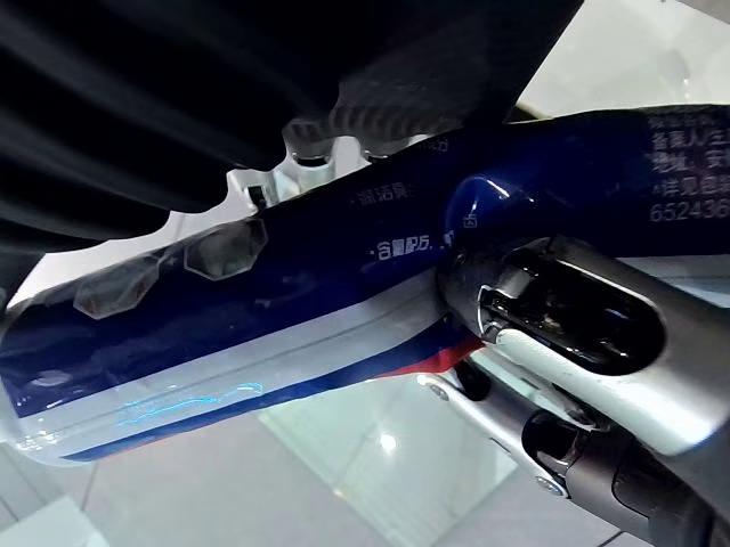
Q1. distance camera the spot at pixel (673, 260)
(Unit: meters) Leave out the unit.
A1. 0.08

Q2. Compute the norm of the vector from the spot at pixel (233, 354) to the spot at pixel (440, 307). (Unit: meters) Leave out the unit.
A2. 0.06

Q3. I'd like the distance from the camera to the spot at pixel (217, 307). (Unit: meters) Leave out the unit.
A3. 0.09

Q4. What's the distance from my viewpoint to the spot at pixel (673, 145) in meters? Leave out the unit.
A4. 0.08

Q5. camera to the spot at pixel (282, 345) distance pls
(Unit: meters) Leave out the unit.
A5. 0.09

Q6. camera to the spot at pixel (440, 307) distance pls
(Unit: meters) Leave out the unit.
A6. 0.09

